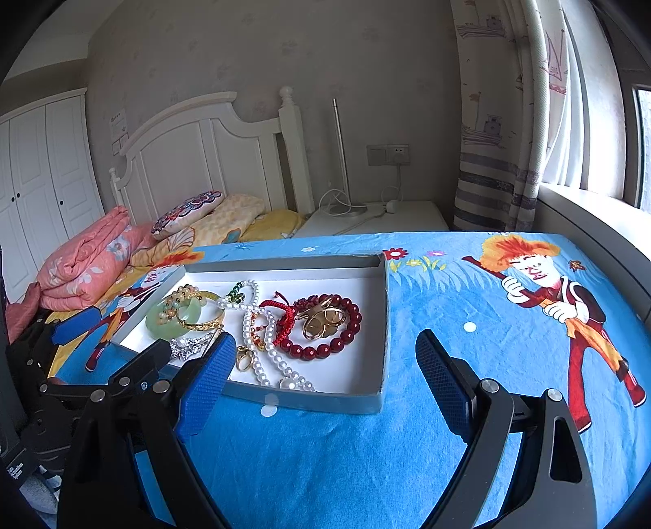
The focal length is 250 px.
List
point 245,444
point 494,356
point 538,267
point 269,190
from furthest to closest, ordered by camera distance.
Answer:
point 269,190
point 538,267
point 494,356
point 245,444

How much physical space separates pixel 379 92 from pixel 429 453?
3.522 ft

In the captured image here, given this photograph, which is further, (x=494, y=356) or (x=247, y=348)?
(x=247, y=348)

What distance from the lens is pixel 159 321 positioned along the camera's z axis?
0.253m

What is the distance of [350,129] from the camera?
911mm

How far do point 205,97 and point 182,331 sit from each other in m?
1.171

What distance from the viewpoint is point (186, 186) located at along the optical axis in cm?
117.2

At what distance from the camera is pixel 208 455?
127 mm

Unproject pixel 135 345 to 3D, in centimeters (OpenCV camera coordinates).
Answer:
(-23.4, 9.2, 22.9)

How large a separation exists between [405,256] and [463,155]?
1.846 ft

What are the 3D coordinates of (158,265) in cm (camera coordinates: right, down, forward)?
(-35.0, -0.9, 43.4)

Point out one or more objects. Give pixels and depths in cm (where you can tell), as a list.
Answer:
- red bead bracelet [323,350]
- blue cloth [468,309]: 21.7 cm

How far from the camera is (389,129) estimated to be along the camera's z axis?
0.876m

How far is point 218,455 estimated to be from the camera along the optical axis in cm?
12.8

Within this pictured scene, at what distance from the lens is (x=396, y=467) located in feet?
0.368

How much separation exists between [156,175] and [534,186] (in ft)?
5.651

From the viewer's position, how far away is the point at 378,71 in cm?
74.9

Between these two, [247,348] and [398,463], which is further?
[247,348]
